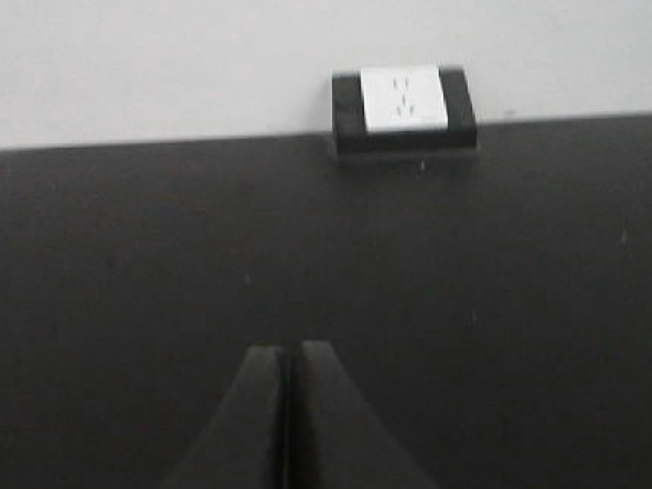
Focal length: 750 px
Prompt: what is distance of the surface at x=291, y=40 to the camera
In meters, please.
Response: 0.821

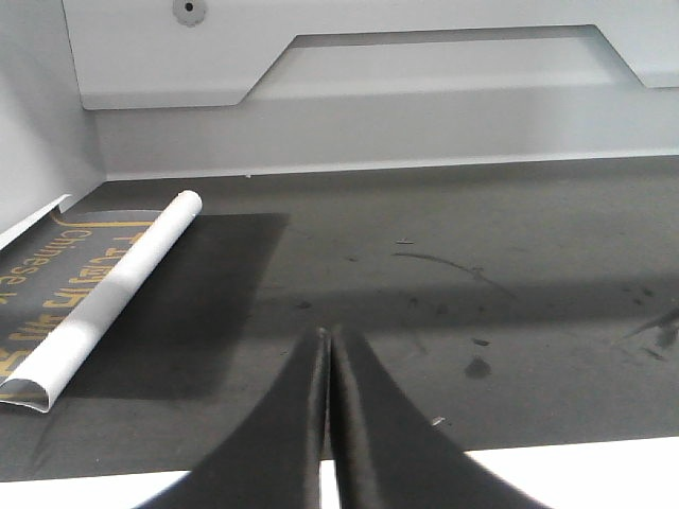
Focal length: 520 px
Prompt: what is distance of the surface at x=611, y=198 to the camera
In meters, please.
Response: 0.775

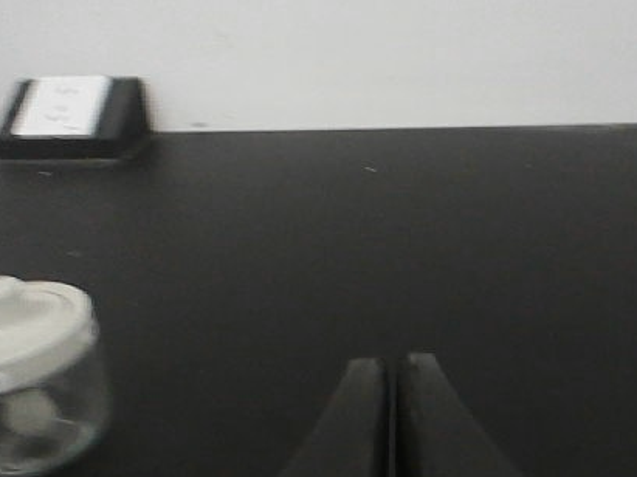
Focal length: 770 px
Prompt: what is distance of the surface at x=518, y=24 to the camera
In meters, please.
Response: 0.804

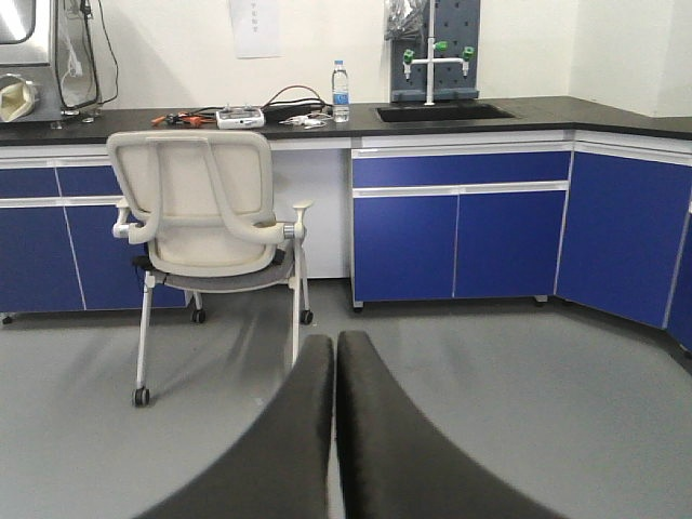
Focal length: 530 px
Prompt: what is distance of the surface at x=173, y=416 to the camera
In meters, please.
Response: 1.627

